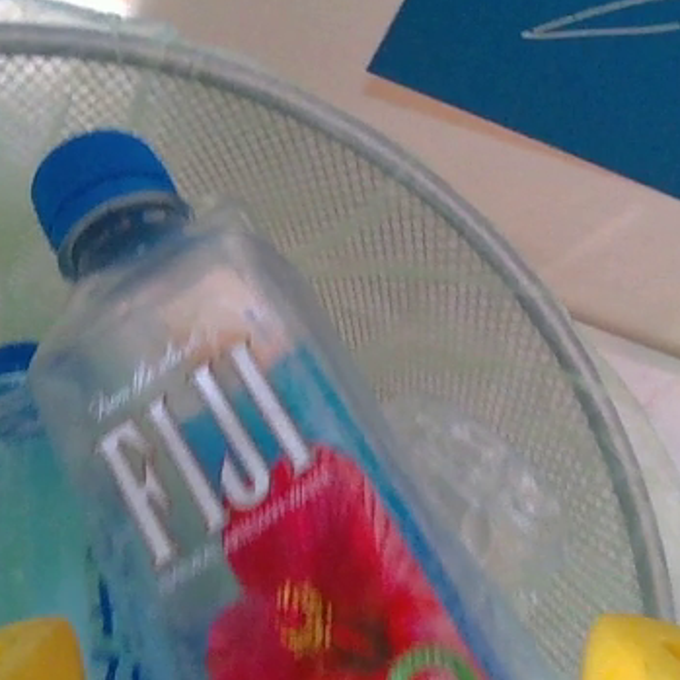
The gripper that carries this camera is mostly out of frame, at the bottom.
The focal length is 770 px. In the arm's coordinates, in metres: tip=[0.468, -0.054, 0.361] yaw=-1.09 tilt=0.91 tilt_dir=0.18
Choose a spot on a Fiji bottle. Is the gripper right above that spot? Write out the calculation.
Fiji bottle: pixel (260, 550)
Spot straight below the gripper: (281, 663)
Gap right in the image ≈ -0.004 m
Gap up in the image ≈ 0.017 m
Image right, in the arm's axes = (cos(yaw), sin(yaw)) = (cos(-1.09), sin(-1.09)) = (0.462, -0.887)
Image up, in the arm's axes = (-sin(yaw), cos(yaw)) = (0.887, 0.462)
Move = gap right × image right + gap up × image up = -0.004 × (0.462, -0.887) + 0.017 × (0.887, 0.462) = (0.013, 0.011) m
Goal = tip + move = (0.468, -0.054) + (0.013, 0.011) = (0.481, -0.043) m
Distance to move = √(0.013² + 0.011²) = 0.017 m
Lined up (within 0.02 m)? 0.017 < 0.02, so yes
